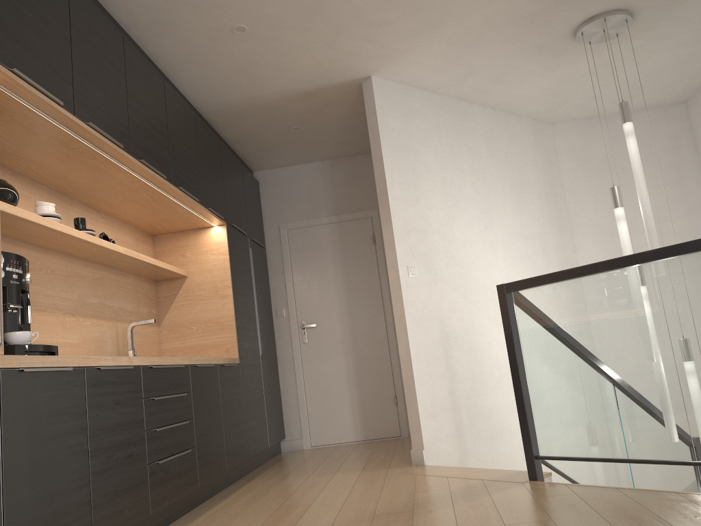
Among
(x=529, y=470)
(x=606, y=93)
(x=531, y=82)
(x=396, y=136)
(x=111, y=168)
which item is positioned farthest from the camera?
(x=606, y=93)

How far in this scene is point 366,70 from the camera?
426cm

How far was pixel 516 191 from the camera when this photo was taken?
5163 mm

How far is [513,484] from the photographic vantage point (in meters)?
3.02

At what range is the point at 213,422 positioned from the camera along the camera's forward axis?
3.81 m

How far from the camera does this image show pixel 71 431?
230cm

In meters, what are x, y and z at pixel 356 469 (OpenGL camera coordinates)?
(0.04, -1.39, -4.08)

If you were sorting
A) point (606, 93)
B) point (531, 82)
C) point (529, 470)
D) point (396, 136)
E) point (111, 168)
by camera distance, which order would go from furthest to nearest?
point (606, 93)
point (531, 82)
point (396, 136)
point (111, 168)
point (529, 470)

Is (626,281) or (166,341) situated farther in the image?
(166,341)

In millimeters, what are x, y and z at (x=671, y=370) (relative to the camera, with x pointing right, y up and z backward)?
(1349, -454, -2554)

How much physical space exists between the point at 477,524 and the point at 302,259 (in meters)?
3.73

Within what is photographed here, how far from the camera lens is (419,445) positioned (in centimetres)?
394

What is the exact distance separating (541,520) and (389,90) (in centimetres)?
311

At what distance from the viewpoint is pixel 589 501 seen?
8.28 ft

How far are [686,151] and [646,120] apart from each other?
1.51 feet

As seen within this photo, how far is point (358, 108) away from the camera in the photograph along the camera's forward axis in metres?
4.87

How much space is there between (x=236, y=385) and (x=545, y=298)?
7.72 ft

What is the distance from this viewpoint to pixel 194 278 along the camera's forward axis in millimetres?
4653

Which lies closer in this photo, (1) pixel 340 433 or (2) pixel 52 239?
(2) pixel 52 239

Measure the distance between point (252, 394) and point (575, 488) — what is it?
2664 mm

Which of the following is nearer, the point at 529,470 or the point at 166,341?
the point at 529,470

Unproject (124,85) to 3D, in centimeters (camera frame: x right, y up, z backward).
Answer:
(-120, 94, -322)

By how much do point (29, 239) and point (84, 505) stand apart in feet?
4.74
